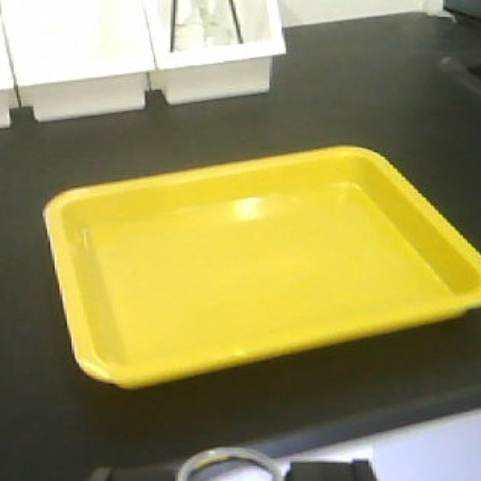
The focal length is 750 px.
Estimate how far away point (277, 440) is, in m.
0.515
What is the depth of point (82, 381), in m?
0.558
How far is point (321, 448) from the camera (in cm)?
53.4
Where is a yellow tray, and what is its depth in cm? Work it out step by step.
Location: (203, 270)
Edges: (63, 297), (439, 214)
Apparent span = √((439 − 63)² + (297 − 214)²) = 385 px
Real span ≈ 33.2 cm
Depth = focal length × real span ÷ apparent span = 750 × 33.2 ÷ 385 = 64.7 cm
